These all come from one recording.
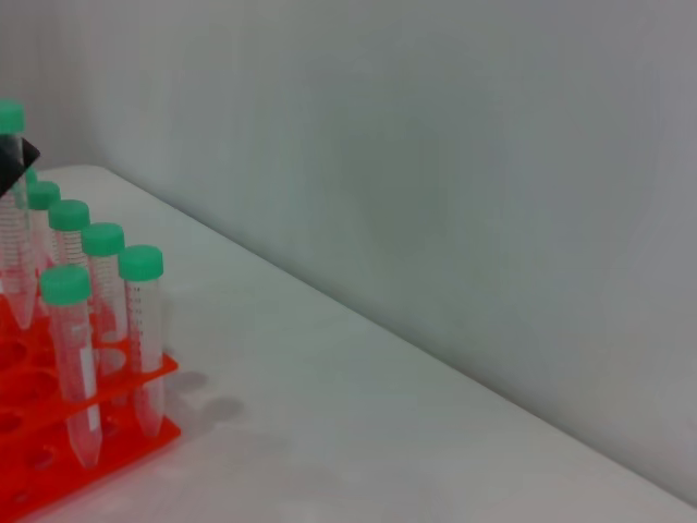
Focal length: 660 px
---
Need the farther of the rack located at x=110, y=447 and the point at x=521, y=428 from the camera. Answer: the point at x=521, y=428
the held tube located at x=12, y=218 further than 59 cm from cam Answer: no
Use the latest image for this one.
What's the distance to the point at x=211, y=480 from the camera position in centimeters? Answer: about 35.7 cm
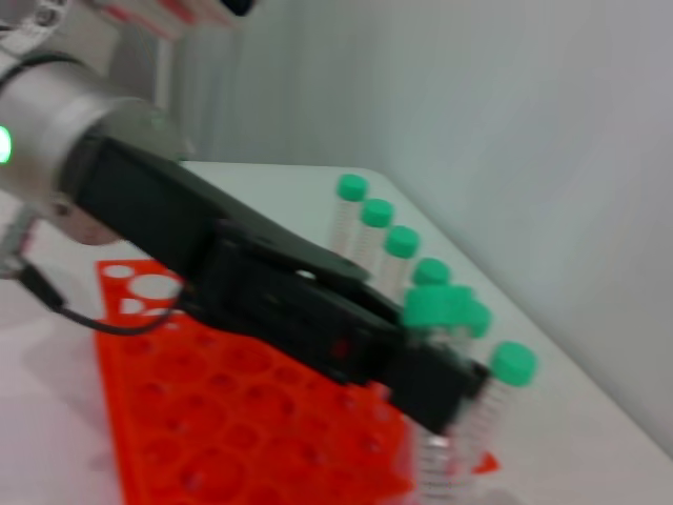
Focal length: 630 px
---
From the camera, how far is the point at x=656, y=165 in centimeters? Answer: about 44.7 cm
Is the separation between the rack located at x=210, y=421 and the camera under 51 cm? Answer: yes
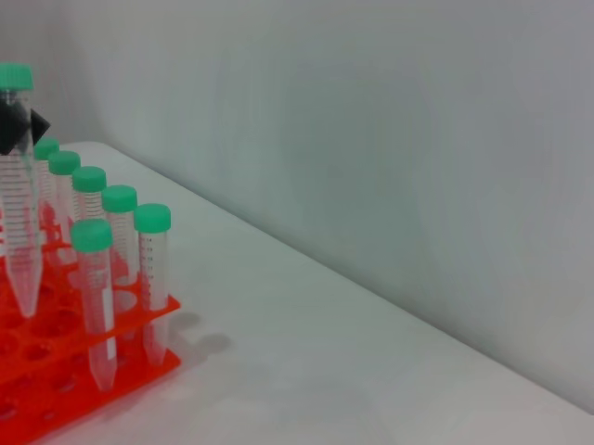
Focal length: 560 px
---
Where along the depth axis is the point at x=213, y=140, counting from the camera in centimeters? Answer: about 59.4 cm
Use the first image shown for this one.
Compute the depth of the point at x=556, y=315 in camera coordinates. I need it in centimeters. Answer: about 40.0 cm
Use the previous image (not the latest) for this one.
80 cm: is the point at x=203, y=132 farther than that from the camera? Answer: yes
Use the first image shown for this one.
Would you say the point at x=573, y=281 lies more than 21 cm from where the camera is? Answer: yes
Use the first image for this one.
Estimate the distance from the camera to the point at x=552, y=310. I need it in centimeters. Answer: about 40.0 cm
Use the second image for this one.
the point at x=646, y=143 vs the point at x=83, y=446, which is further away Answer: the point at x=646, y=143
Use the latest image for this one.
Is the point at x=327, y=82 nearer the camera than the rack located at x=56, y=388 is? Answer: no
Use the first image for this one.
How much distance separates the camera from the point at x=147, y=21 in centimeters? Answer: about 61.1 cm
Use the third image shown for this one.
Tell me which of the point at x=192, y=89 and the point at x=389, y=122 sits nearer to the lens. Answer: the point at x=389, y=122
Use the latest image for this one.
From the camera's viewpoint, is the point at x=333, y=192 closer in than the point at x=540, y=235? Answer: no
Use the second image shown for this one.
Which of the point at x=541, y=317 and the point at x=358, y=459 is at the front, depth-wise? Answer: the point at x=358, y=459
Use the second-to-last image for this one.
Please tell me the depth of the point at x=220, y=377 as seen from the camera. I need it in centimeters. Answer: about 38.8 cm
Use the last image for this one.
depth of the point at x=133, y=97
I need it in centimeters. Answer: about 68.1 cm
